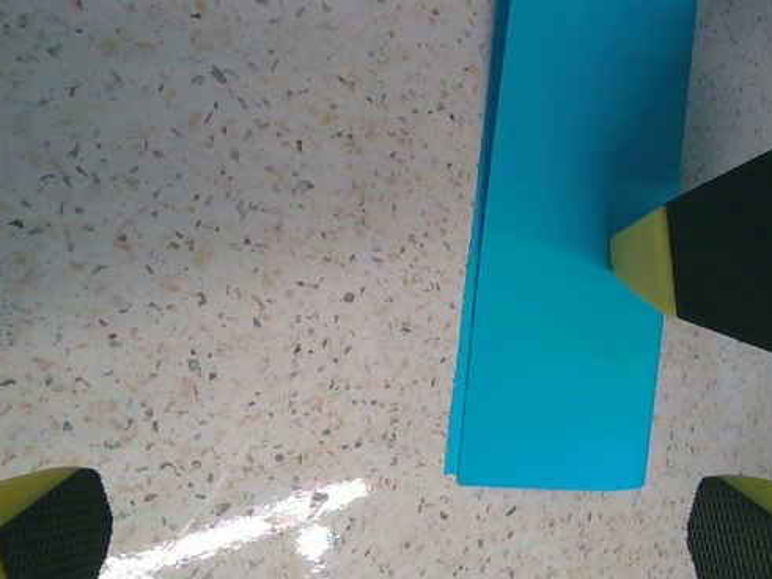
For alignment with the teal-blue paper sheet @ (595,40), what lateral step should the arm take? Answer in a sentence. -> The left/right gap between the gripper fingers and the teal-blue paper sheet measures 2.9 inches right.
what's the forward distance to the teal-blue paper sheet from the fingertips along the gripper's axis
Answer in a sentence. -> The along-axis distance from the fingertips to the teal-blue paper sheet works out to 7.0 inches.
